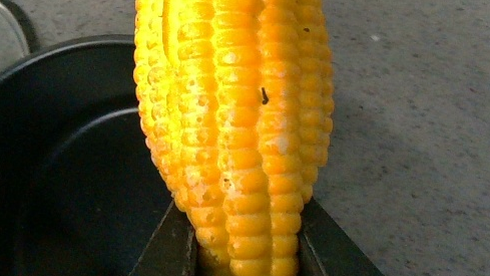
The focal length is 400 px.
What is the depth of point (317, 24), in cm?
8.8
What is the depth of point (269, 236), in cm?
7.5
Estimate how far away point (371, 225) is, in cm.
21.8
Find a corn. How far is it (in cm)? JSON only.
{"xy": [231, 75], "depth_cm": 7.6}
